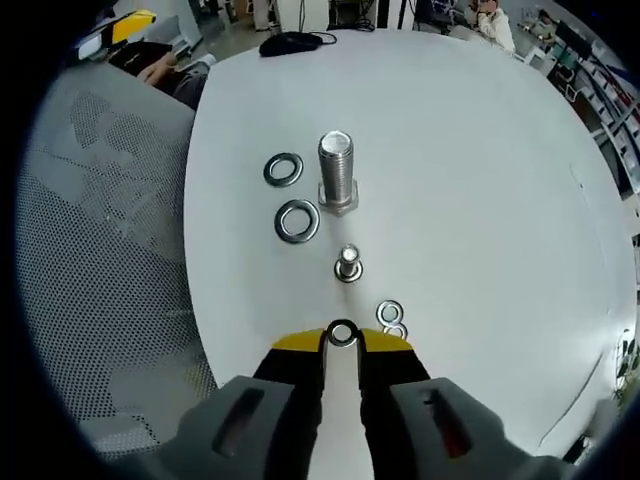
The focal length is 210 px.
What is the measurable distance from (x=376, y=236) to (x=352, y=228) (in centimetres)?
2.0

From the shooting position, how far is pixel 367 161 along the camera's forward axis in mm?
181

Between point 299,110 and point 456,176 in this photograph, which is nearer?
point 456,176

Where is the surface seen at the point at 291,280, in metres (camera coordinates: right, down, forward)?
(-0.032, 0.032, 0.156)

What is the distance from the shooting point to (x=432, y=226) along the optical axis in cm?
16.3

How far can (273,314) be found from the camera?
149 mm

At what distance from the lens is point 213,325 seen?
0.147 meters

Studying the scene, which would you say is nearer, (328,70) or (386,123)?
(386,123)

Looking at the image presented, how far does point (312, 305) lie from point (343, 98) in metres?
0.223

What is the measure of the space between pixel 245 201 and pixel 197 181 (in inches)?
2.90

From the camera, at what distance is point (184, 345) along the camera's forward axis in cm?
15.1

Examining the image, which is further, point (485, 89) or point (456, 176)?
point (485, 89)

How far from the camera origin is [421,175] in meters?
0.176

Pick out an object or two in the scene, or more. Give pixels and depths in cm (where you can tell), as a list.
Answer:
- large bolt (337, 171): 11.7 cm
- small steel washer (342, 334): 13.0 cm
- white table (480, 160): 18.1 cm
- mesh chair (101, 231)
- small threaded stud (347, 262): 9.6 cm

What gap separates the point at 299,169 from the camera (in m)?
0.180

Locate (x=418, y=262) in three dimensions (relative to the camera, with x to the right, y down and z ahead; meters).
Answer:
(0.066, 0.019, 0.156)

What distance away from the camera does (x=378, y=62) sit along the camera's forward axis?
0.773ft

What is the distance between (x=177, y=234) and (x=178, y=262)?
0.033m
